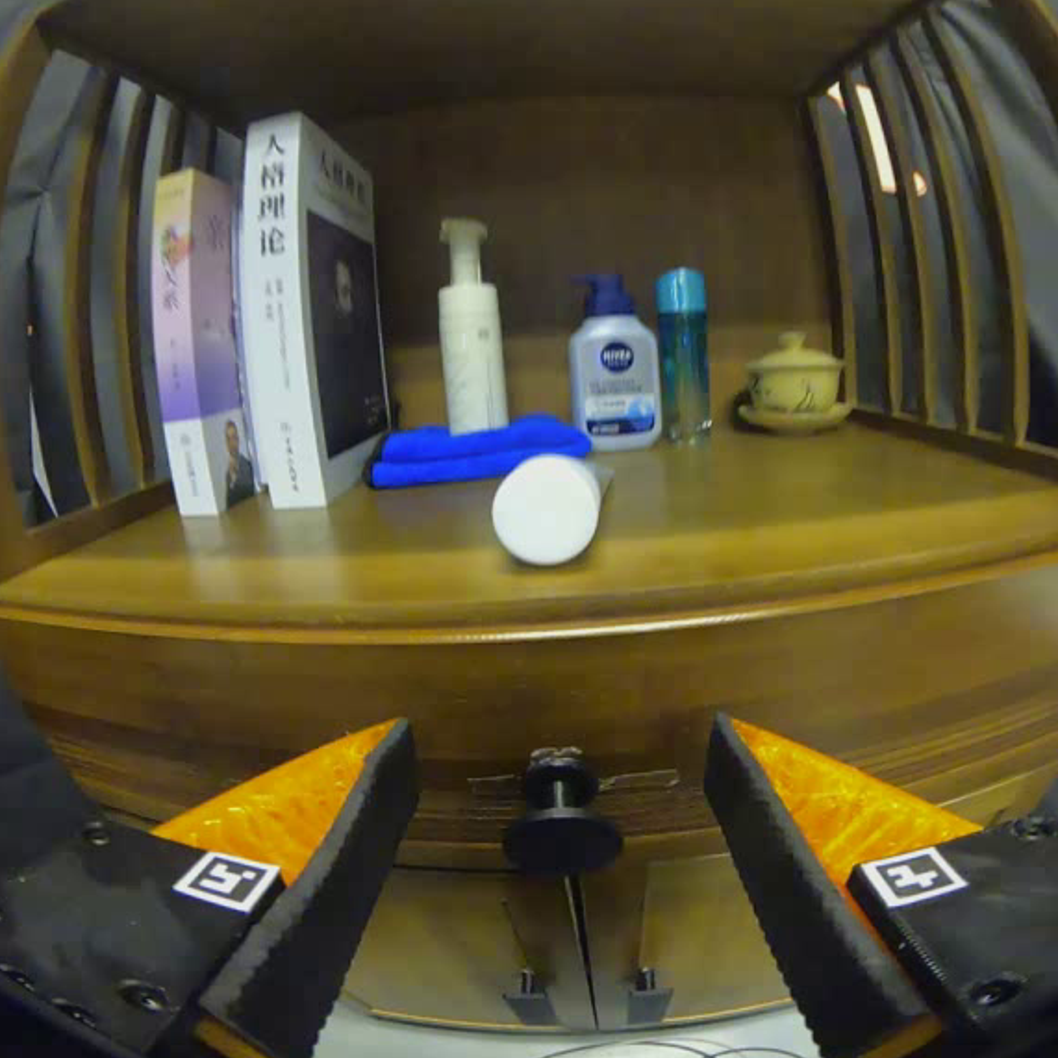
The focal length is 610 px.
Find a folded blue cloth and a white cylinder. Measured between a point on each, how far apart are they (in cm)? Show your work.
Folded blue cloth: pixel (475, 451), depth: about 35.9 cm
White cylinder: pixel (549, 508), depth: about 20.4 cm
Offset across the image: about 6.1 cm
Depth offset = 35.9 - 20.4 = 15.5 cm
Straight-line distance = sqrt(offset across the image^2 + depth offset^2) = sqrt(6.1^2 + 15.5^2) = 16.7 cm
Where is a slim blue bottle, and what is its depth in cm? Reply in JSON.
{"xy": [684, 352], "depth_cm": 41.5}
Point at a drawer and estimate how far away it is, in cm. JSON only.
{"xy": [260, 717], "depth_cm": 18.4}
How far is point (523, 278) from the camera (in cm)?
48.8
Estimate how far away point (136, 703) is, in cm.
18.4
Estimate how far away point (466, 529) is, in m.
0.26
